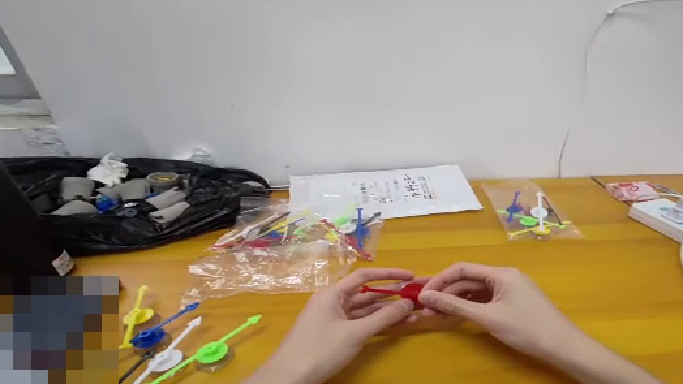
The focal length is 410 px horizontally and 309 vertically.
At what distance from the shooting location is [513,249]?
48.1 centimetres

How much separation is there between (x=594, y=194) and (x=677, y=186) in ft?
0.592

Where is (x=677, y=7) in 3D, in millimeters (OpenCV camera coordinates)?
(477, -355, 504)

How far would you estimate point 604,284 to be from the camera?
1.318 feet

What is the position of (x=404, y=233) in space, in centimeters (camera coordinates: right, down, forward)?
(8.6, 7.4, 54.1)

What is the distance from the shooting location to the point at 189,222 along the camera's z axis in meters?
0.579

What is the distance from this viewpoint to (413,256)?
19.33 inches

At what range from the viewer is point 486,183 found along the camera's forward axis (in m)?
0.624

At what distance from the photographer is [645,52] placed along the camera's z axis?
54.2 cm

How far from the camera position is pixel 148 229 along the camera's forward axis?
0.564m

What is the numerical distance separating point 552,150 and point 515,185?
12.9 centimetres

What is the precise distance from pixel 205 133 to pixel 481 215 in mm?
451

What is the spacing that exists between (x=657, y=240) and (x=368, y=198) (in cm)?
40.7

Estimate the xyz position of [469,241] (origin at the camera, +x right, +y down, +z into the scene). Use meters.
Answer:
(0.166, 0.086, 0.507)

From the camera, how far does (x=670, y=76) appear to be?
0.554m

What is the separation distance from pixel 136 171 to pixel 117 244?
199 millimetres

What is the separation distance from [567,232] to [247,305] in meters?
0.397

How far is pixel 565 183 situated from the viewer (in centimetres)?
66.8
